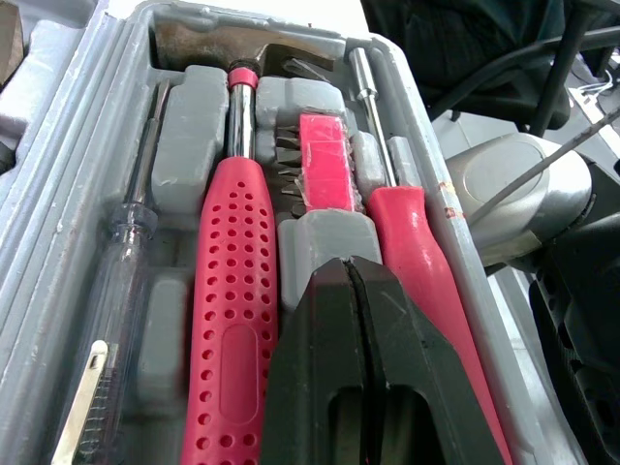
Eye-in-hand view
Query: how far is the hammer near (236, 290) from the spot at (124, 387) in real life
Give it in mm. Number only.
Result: 33
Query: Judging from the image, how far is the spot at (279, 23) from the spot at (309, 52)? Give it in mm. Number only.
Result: 17
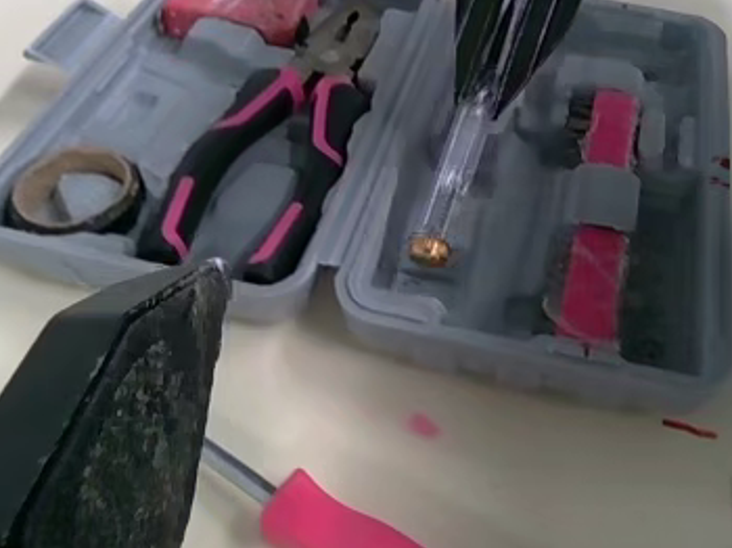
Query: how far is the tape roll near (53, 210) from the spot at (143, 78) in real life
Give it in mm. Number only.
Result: 76
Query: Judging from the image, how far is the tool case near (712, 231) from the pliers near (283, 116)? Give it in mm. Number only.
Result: 158
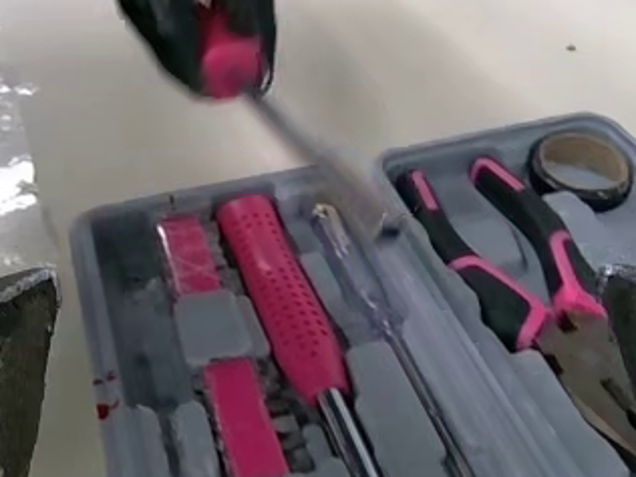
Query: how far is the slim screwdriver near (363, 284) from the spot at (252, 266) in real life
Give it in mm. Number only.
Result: 42
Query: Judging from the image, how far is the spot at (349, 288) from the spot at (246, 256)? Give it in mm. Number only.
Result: 40
